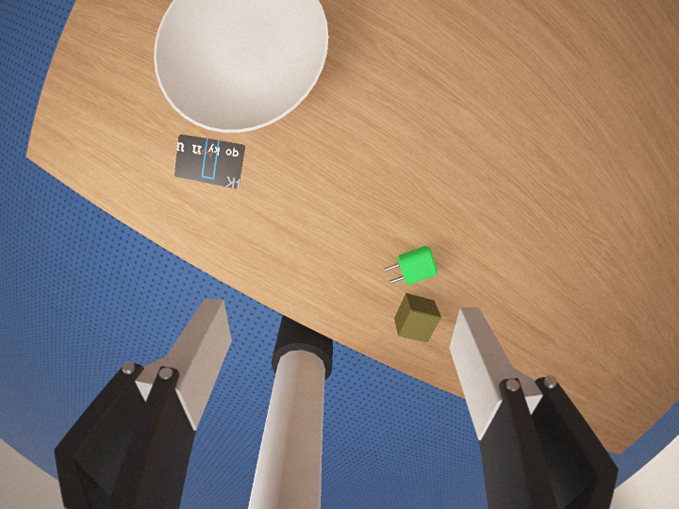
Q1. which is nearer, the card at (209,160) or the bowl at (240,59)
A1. The bowl

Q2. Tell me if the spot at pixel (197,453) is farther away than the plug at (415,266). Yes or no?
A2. Yes

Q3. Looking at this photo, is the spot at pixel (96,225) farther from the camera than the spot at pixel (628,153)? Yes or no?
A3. Yes

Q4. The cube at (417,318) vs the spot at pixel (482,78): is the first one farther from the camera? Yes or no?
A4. Yes

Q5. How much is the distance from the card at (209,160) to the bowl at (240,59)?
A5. Roughly 123 millimetres

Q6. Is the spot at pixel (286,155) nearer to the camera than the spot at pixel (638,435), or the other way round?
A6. The spot at pixel (286,155)

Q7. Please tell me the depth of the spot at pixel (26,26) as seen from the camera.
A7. Roughly 772 millimetres

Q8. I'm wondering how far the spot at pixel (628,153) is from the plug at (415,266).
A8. Roughly 367 millimetres

